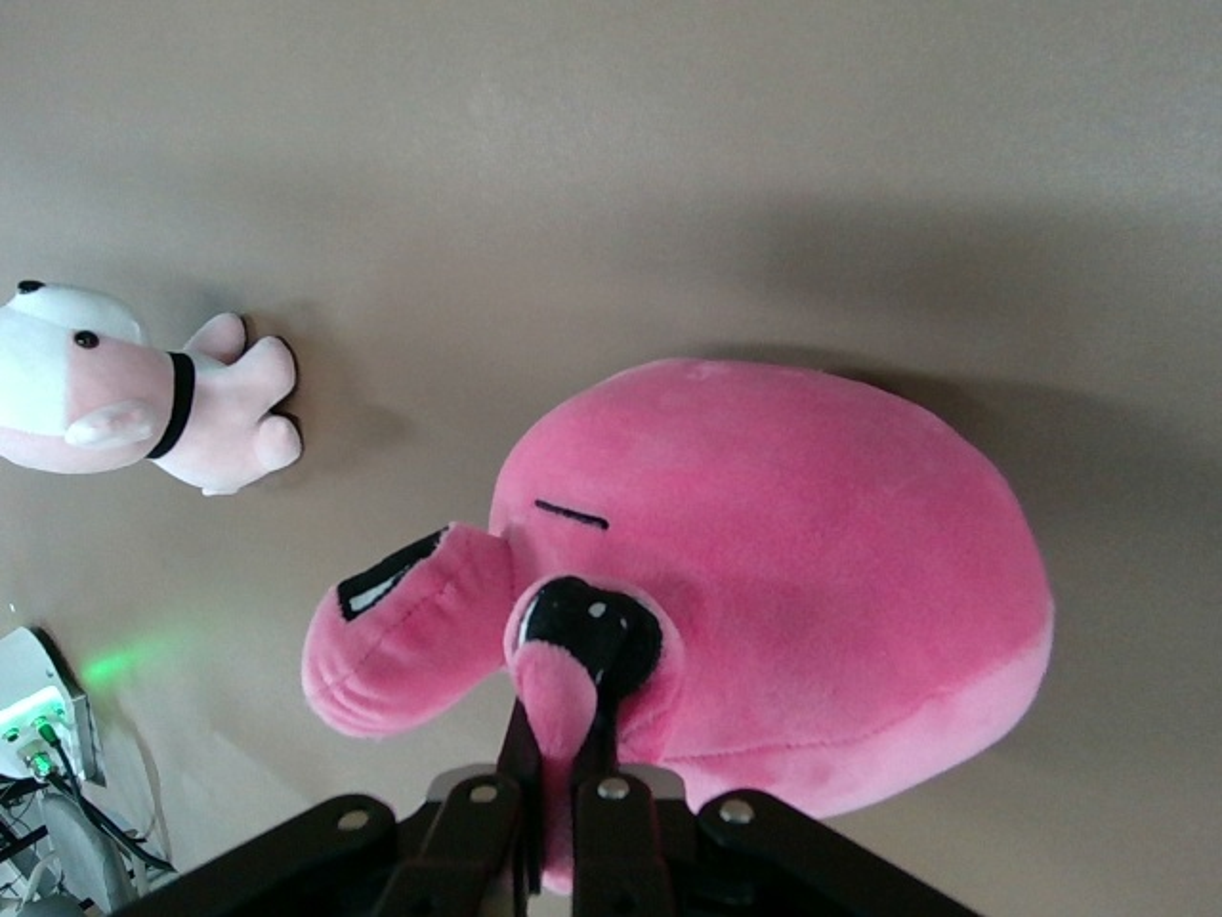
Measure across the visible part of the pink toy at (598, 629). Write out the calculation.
Actual size: about 20.5 cm
Edge pixels: (317, 710), (1019, 510)
Size in pixels = sqrt((1019 - 317)^2 + (710 - 510)^2) = 730 px
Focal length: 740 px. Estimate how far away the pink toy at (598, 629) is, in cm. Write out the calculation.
Depth = focal length * actual size / size in pixels = 740 * 20.5 / 730 = 20.8 cm
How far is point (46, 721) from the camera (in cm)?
96.5
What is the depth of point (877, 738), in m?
0.19
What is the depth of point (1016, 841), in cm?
31.9
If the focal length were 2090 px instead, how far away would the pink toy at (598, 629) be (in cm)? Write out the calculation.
Depth = focal length * actual size / size in pixels = 2090 * 20.5 / 730 = 58.7 cm
